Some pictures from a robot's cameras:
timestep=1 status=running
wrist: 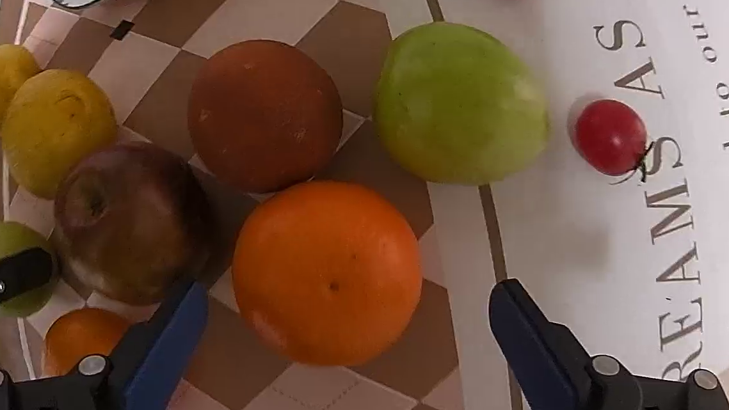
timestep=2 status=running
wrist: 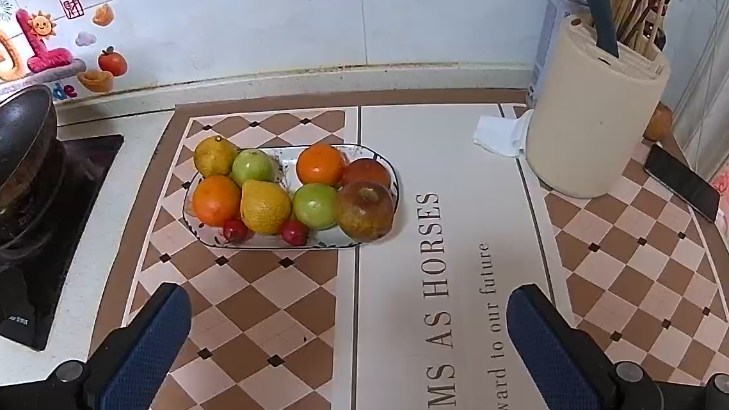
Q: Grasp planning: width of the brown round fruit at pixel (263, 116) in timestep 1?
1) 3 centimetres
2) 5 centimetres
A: 2
